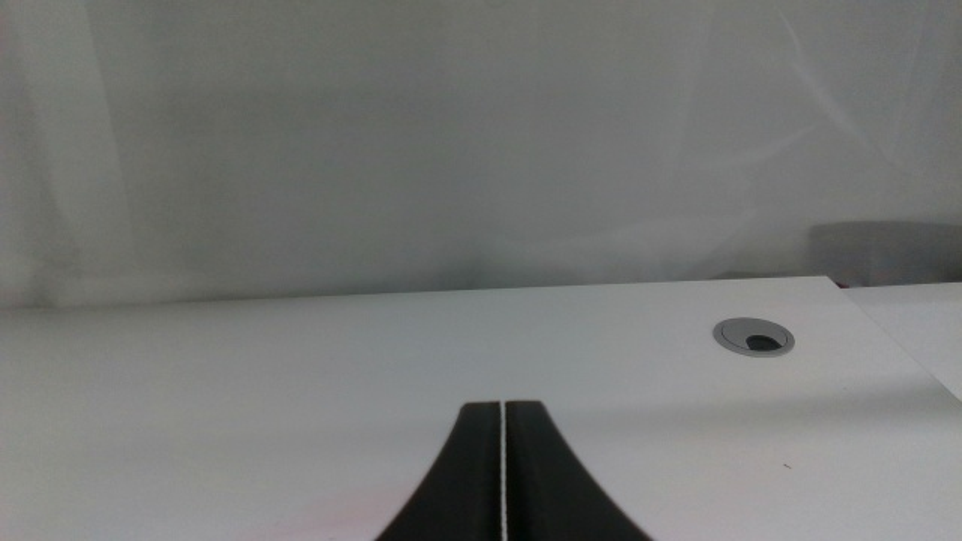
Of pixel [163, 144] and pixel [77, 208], pixel [77, 208] is lower.
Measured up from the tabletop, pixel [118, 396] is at 0.0 inches.
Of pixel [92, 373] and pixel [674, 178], pixel [674, 178] is higher.
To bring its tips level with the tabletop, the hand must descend 7.2 inches.
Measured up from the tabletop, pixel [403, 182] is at 3.9 inches.
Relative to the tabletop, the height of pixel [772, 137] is 4.5 inches.
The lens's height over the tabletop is 10.3 inches.
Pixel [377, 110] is 6.3 inches above the tabletop.
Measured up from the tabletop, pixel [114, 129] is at 6.1 inches.
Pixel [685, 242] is 0.9 inches above the tabletop.
